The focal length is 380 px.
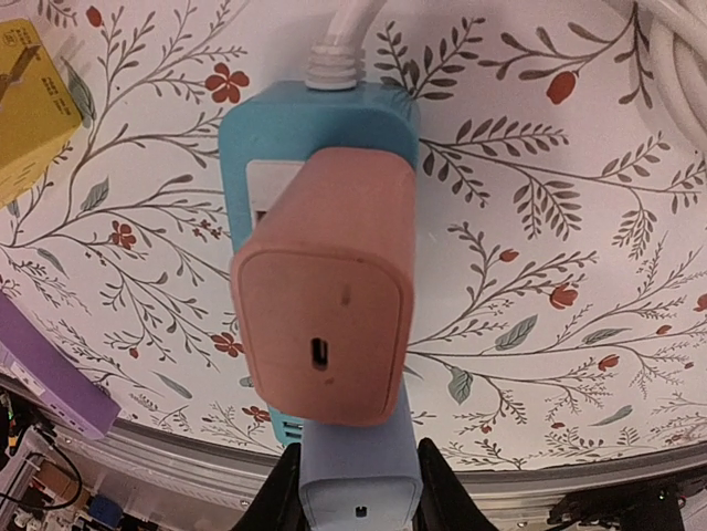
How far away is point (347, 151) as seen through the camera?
0.077 meters

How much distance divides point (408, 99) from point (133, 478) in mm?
550

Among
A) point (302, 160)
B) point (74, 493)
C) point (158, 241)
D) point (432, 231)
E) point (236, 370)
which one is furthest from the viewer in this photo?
point (74, 493)

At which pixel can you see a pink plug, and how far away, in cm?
(326, 321), 5.5 cm

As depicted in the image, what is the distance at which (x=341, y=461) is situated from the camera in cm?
7.1

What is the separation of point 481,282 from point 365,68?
0.085 m

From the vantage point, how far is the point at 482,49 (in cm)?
9.0

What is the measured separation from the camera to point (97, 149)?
12.4cm

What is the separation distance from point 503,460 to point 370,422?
0.200 metres

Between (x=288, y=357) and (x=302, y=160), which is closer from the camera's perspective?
(x=288, y=357)

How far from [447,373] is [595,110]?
126 mm

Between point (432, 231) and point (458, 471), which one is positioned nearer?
point (432, 231)

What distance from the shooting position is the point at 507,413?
181 millimetres

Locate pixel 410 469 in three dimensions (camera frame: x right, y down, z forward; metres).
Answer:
(0.011, 0.043, 0.070)

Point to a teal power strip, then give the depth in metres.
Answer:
(322, 124), 0.080 metres

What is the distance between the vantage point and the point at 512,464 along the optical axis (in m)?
0.215

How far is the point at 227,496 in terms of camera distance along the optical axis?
1.087 ft

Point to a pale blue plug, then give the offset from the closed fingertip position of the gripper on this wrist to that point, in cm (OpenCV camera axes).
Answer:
(359,479), offset (0.0, -0.9, -2.5)

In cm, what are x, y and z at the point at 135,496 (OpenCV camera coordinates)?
(-36.9, 38.9, 47.4)

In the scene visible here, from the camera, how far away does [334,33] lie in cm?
8.9
